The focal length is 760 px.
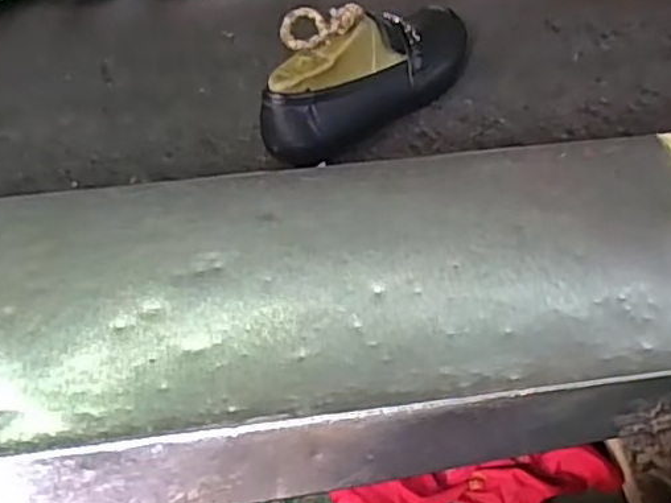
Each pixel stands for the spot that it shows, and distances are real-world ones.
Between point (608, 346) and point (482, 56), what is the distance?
0.410 metres

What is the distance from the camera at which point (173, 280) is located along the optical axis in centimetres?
50.1

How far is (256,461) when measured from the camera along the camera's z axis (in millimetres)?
416

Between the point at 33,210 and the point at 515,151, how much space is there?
35.9cm

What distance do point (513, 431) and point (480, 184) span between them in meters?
0.198

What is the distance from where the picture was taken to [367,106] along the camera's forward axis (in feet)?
2.140

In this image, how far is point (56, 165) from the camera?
2.205ft

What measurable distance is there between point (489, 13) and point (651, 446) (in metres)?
0.640

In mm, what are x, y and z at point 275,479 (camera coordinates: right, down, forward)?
(-33, 126, 422)

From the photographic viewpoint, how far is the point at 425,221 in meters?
0.527

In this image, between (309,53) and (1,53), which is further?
(1,53)

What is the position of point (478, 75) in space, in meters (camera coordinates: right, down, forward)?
(0.138, -0.169, 0.731)

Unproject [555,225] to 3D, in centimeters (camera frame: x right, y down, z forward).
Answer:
(14.9, -1.8, 51.0)

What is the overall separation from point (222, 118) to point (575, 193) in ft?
1.071

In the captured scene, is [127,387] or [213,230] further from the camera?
[213,230]

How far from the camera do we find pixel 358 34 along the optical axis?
2.061 feet

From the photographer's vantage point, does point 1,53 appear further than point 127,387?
Yes

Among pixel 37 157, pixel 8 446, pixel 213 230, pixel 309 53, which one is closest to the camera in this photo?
pixel 8 446

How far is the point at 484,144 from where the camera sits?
0.657 meters

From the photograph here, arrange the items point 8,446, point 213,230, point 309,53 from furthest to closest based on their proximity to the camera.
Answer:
1. point 309,53
2. point 213,230
3. point 8,446

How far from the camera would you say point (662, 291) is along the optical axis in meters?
0.463

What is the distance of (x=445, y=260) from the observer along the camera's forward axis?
0.497 m

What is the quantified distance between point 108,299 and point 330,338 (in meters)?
0.143
